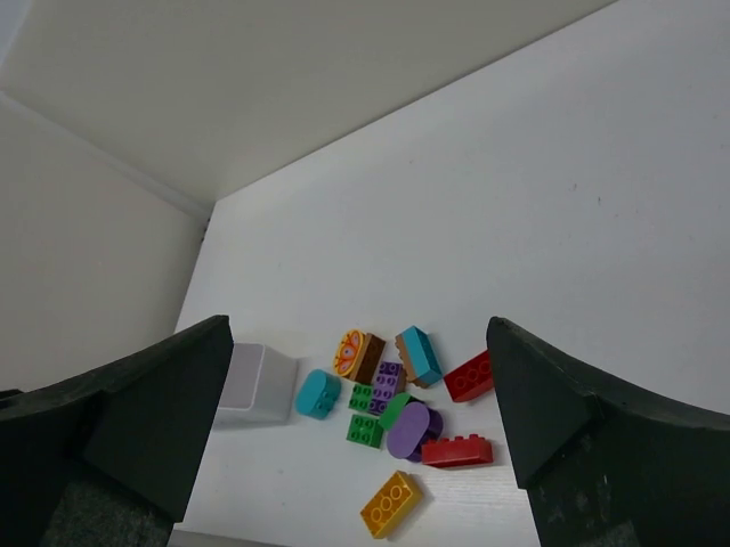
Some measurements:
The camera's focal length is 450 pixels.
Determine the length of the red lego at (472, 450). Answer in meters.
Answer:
The physical length of the red lego at (472, 450) comes to roughly 0.068 m.
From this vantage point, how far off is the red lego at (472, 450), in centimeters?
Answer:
The depth of the red lego at (472, 450) is 42.7 cm.
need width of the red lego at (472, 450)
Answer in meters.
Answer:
Side to side, the width of the red lego at (472, 450) is about 0.026 m.
